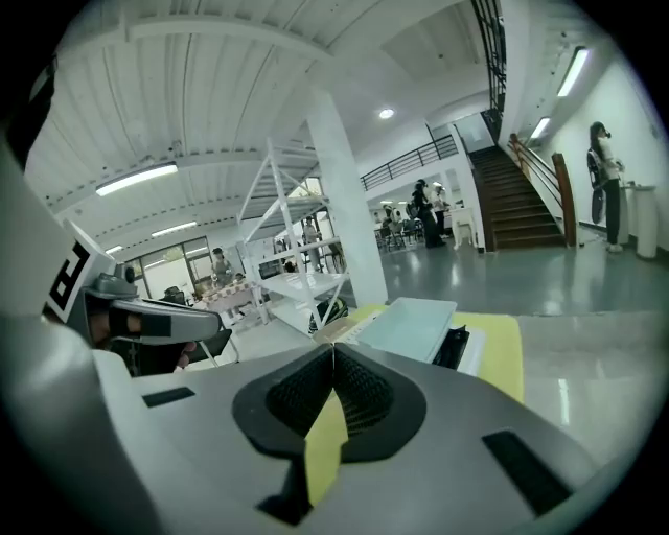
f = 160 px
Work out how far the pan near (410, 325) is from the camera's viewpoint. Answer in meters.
I'd estimate 0.36 m.
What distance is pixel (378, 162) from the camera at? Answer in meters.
Depth: 6.71 m.
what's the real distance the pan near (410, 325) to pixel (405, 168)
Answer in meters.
Estimated: 7.62 m.
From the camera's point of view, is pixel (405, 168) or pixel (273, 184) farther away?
It's pixel (405, 168).
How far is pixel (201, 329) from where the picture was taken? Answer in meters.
Looks like 0.12 m.
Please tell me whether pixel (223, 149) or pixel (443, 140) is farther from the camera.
Pixel (443, 140) is further away.
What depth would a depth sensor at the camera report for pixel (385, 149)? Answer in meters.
Its depth is about 6.28 m.
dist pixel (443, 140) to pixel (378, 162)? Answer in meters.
Somewhere around 3.08 m.
